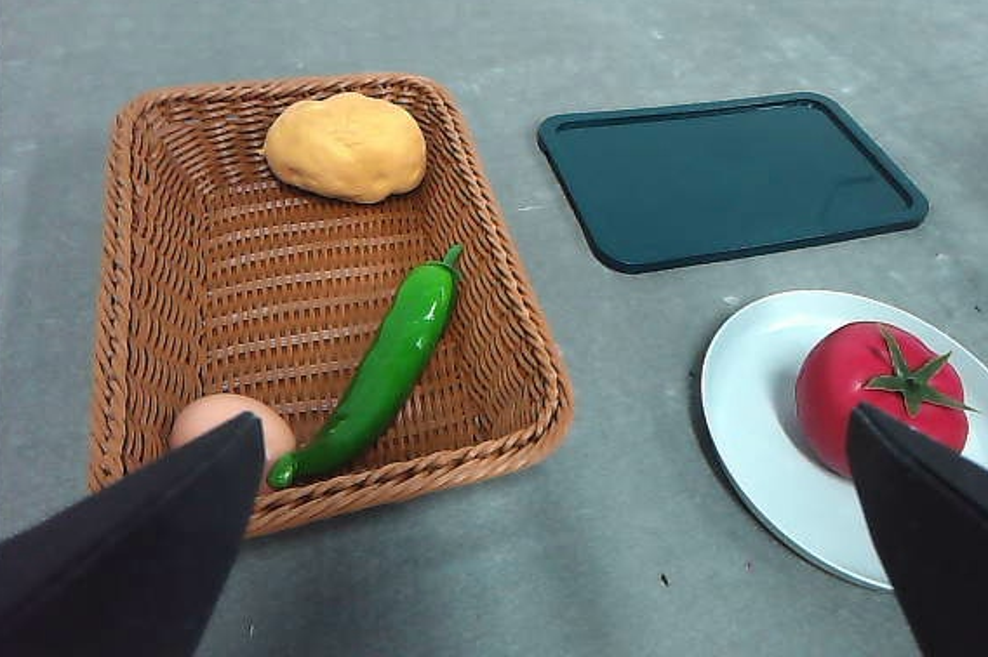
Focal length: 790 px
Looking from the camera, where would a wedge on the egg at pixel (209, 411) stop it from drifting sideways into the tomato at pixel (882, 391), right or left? right
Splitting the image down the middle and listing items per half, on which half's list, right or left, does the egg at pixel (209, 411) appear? left
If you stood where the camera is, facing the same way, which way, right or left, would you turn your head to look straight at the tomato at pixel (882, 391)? right
